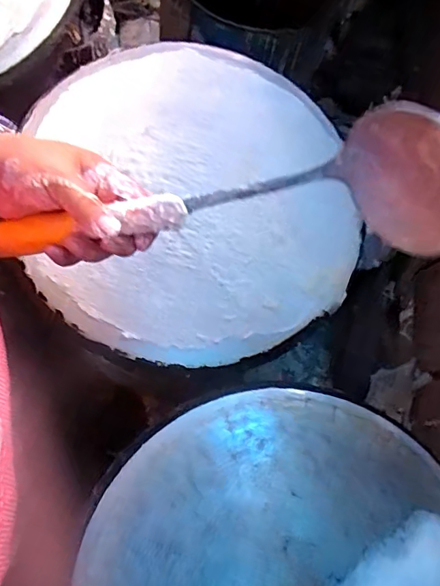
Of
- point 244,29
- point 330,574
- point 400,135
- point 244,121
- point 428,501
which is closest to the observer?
point 400,135

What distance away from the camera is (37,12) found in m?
0.56

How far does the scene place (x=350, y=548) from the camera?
1.370 feet

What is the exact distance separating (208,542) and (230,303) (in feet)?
0.72

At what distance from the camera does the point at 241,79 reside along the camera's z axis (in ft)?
1.89

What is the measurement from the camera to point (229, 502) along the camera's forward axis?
419 millimetres

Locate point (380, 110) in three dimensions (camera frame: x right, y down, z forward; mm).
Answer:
(91, -103, 295)

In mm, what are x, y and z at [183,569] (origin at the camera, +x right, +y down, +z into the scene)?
(-33, 240, 397)

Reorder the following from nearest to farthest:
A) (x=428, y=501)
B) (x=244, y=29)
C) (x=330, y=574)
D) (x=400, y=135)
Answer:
(x=400, y=135) → (x=330, y=574) → (x=428, y=501) → (x=244, y=29)

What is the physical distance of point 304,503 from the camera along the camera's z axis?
0.42 meters

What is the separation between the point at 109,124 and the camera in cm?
52.7

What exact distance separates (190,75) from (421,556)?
1.794 feet

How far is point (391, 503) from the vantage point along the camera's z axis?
1.453 ft

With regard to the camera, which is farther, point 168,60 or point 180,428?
point 168,60

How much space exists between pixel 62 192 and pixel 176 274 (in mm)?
182

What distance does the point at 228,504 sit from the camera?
41.8 cm

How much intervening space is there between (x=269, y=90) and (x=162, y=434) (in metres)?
0.40

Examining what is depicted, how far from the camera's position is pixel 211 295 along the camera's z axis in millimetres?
481

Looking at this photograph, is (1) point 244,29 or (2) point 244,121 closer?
(2) point 244,121

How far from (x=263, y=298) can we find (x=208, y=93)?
0.809 feet

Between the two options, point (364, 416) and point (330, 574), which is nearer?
point (330, 574)

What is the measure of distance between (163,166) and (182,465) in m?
0.30

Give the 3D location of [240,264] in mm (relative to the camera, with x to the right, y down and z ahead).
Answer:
(18, -25, 494)
